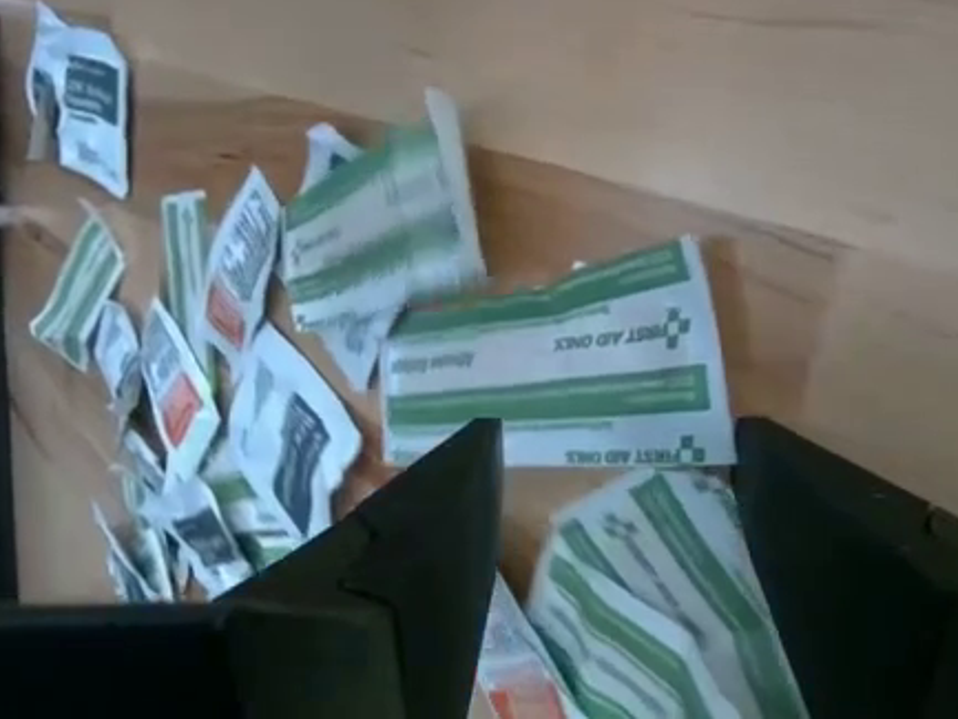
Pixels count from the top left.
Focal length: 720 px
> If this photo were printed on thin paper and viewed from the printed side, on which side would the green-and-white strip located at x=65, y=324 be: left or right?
Left.
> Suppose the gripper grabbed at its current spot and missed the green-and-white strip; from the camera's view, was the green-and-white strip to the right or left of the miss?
Left.
